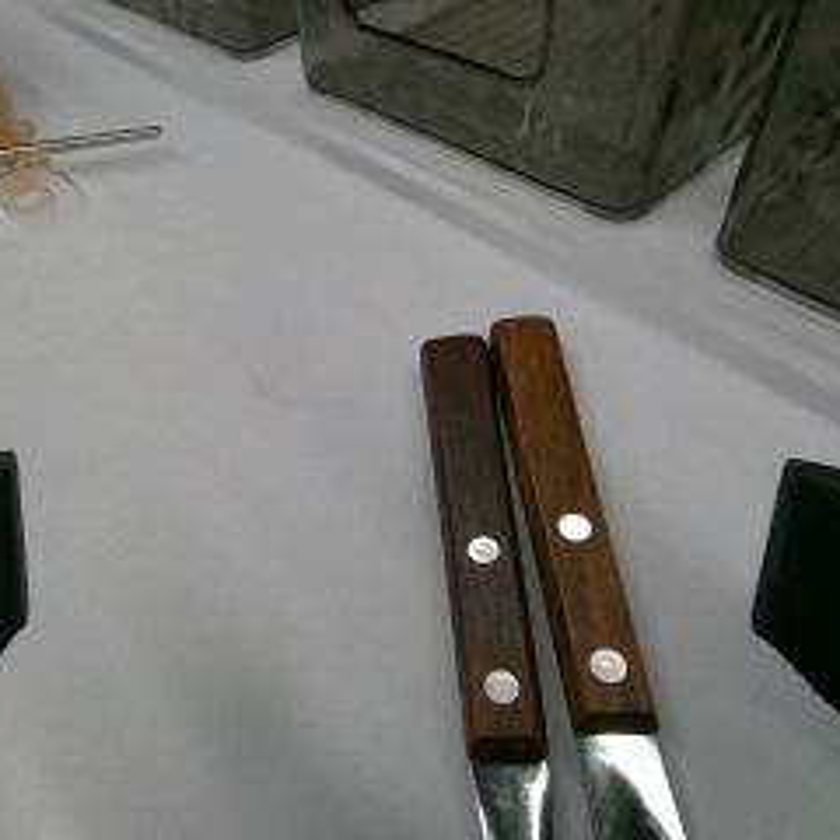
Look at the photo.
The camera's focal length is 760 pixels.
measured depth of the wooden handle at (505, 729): 12.1 centimeters
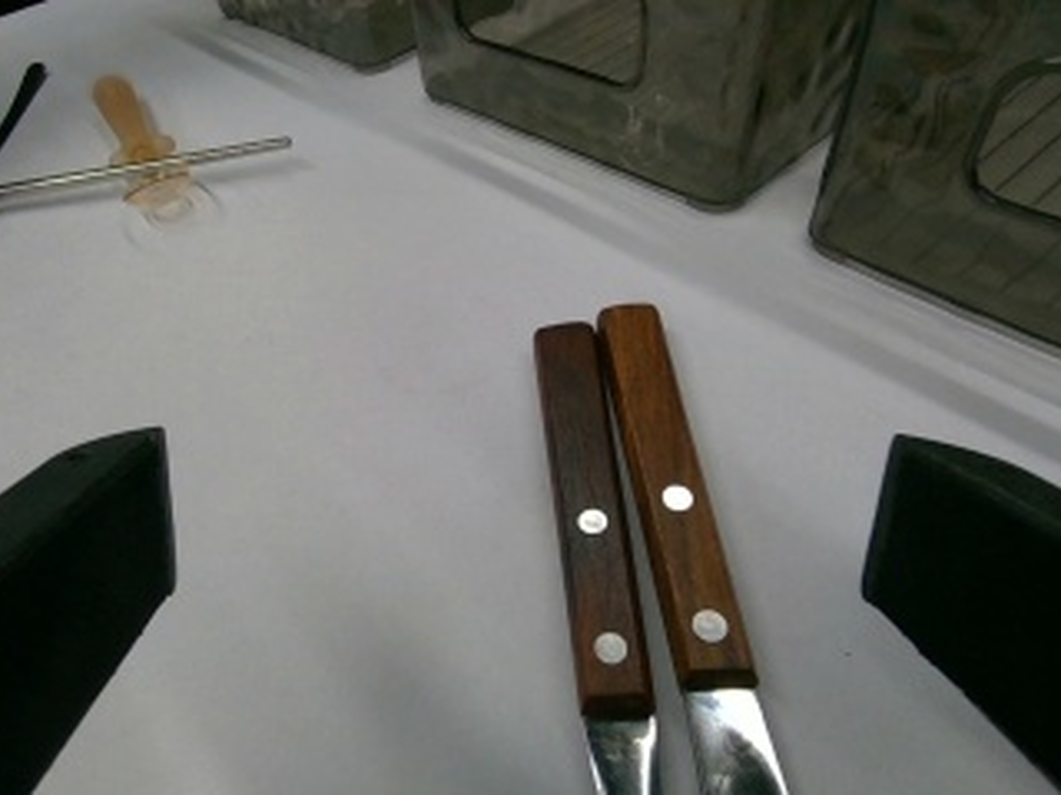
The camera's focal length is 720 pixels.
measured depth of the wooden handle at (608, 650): 12.7 centimeters
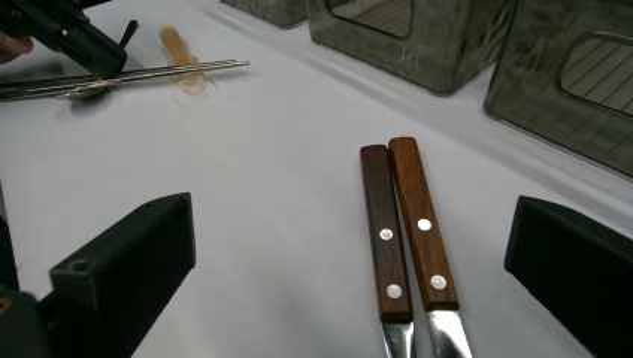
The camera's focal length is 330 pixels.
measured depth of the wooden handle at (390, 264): 13.6 centimeters
